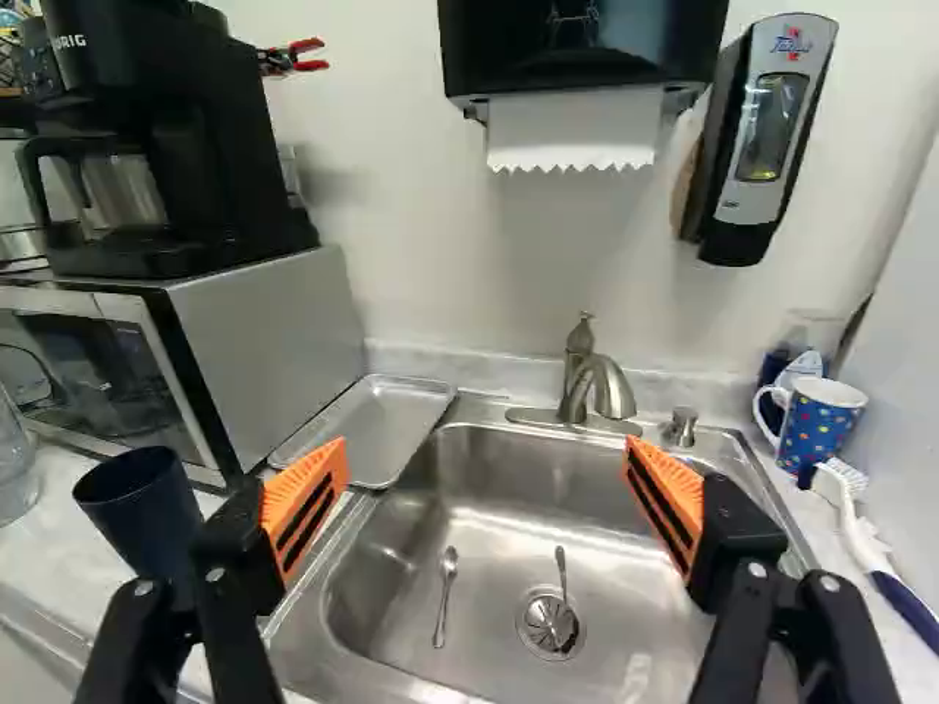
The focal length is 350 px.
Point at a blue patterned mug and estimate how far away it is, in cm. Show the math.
Location: (823, 407)
Edges: (796, 378), (833, 453)
Size in pixels = √((833 − 796)² + (453 − 378)²) = 84 px
Actual size ≈ 11.3 cm
Depth = focal length × actual size / size in pixels = 350 × 11.3 / 84 = 47.1 cm
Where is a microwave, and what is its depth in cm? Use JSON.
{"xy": [210, 367], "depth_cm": 43.9}
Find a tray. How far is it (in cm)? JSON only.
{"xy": [386, 414], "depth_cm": 68.0}
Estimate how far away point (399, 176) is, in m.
0.634
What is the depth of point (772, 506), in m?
0.468
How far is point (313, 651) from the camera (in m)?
0.342
